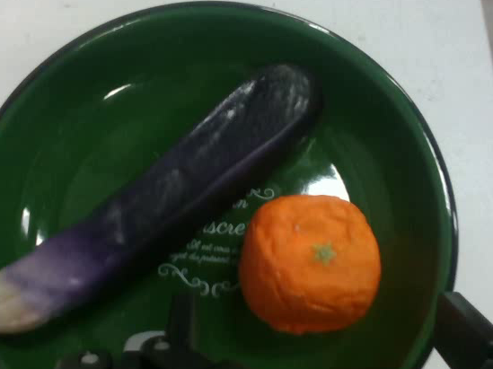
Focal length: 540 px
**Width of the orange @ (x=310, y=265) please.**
5.9 centimetres.

